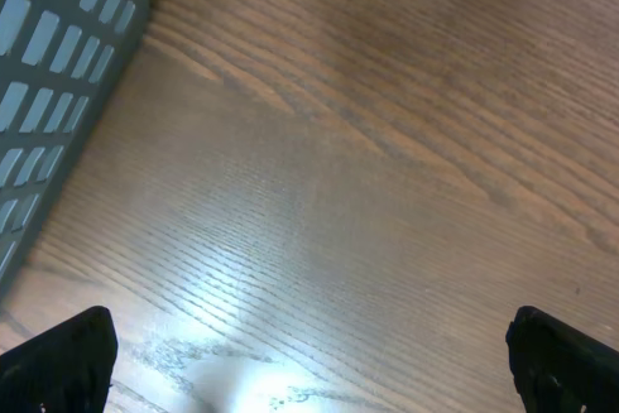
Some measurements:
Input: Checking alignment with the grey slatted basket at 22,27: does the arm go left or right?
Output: left
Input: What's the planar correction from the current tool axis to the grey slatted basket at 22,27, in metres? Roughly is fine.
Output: left 0.12 m and up 0.06 m
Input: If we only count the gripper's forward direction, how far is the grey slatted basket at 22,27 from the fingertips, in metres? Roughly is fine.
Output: 0.12 m
